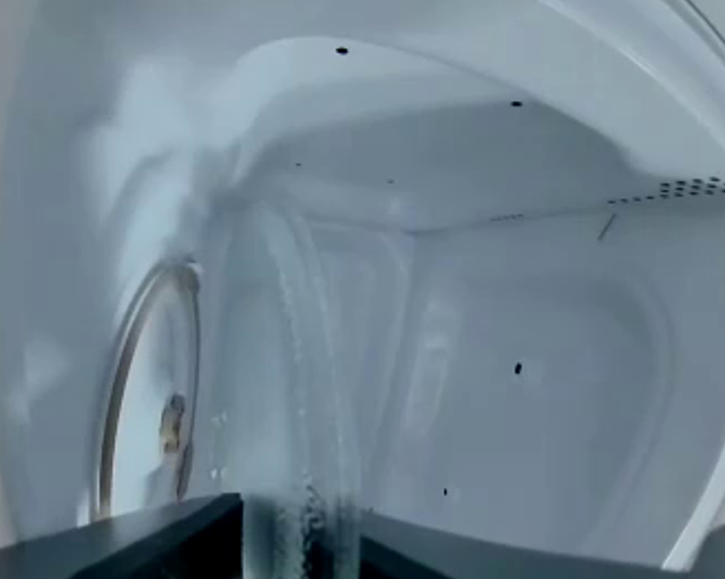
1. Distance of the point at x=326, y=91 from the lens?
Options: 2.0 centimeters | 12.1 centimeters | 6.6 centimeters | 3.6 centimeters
12.1 centimeters
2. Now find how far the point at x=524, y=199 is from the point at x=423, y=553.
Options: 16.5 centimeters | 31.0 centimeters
16.5 centimeters
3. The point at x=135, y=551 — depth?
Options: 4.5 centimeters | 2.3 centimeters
4.5 centimeters
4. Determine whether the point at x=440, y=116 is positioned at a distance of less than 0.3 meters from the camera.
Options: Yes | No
Yes
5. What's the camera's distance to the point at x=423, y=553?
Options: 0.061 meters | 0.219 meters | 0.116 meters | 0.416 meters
0.061 meters
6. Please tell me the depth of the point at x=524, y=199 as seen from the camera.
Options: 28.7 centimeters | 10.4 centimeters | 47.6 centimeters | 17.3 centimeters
17.3 centimeters
